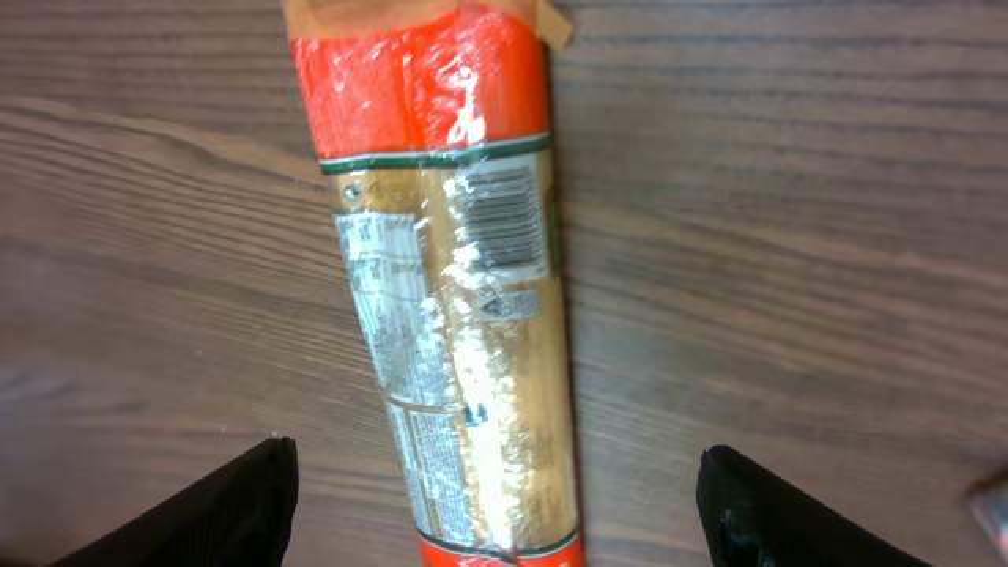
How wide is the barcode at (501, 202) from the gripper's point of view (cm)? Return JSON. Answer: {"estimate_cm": 2.8}
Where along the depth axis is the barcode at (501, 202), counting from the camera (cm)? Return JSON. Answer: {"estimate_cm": 16.8}
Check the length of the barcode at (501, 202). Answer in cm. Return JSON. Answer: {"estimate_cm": 4.1}
